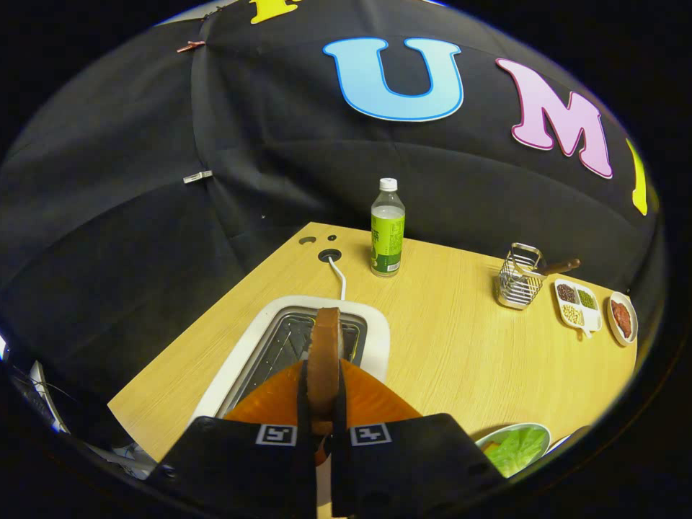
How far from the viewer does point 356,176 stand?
57.2 cm

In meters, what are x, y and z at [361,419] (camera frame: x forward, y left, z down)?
(0.074, -0.008, 0.073)

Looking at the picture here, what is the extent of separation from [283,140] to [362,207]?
317 mm

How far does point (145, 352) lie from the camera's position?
499mm

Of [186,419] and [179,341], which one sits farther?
[179,341]

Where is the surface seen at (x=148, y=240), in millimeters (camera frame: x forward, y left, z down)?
(514, 574, -73)

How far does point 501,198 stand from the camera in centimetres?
44.7

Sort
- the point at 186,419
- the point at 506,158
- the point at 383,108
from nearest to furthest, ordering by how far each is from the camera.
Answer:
the point at 186,419 < the point at 506,158 < the point at 383,108

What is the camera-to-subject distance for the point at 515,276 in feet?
1.198

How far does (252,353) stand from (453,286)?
1.299 feet

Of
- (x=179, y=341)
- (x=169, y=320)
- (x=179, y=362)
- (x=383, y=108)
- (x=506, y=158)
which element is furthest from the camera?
(x=169, y=320)

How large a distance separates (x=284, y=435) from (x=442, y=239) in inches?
23.94

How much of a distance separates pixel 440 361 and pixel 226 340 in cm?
34.3

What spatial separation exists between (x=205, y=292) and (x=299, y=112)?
2.371ft

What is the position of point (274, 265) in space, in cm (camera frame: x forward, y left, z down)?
(52.5, 16.2, 1.5)

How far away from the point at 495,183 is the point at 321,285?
18.44 inches

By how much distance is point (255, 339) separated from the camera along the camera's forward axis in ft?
0.549

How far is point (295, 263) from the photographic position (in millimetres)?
528

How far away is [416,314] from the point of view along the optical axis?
38.2 centimetres

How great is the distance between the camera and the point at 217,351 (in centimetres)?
31.6

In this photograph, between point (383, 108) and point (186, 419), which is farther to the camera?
point (383, 108)

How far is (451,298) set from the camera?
0.407 m

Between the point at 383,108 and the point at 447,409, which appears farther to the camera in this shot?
the point at 383,108
